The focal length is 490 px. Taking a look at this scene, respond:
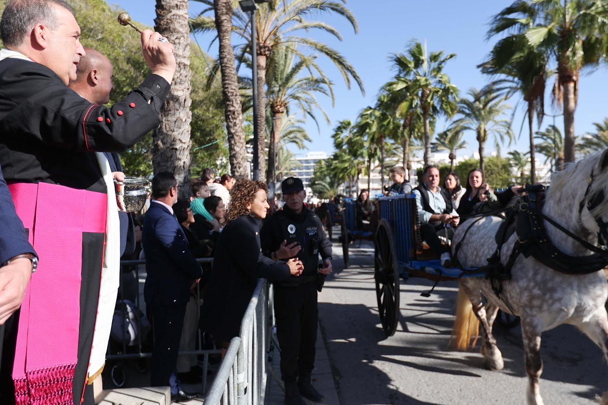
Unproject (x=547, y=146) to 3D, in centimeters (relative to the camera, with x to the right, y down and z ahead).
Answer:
(2508, -573, 4887)

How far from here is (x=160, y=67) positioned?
190cm

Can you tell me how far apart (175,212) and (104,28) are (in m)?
16.6

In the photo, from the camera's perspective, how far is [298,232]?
14.4 ft

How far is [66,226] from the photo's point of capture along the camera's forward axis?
1.60m

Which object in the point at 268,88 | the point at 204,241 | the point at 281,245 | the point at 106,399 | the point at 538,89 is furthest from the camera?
the point at 268,88

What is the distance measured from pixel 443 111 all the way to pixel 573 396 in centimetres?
2349

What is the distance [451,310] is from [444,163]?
69.6 m

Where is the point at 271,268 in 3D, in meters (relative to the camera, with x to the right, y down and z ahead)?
(-0.26, 0.53, 3.93)

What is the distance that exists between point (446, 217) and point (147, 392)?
4.04m

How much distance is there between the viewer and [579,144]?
42544 mm

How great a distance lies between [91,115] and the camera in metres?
1.54

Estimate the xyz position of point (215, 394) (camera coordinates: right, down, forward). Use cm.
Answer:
(-31, 68, 170)

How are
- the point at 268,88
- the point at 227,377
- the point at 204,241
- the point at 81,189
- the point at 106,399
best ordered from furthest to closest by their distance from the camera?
the point at 268,88
the point at 204,241
the point at 106,399
the point at 227,377
the point at 81,189

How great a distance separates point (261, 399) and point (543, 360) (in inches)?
135

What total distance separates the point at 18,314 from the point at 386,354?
4.82 meters

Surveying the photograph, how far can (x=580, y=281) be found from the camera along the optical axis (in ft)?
12.1

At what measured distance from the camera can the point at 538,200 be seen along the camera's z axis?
4140 millimetres

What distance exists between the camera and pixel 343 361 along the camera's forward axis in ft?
18.4

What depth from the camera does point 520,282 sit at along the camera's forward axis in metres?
4.00

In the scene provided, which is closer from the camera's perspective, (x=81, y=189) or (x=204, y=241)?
(x=81, y=189)

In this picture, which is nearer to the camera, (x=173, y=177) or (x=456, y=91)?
(x=173, y=177)

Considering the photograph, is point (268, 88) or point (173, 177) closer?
point (173, 177)
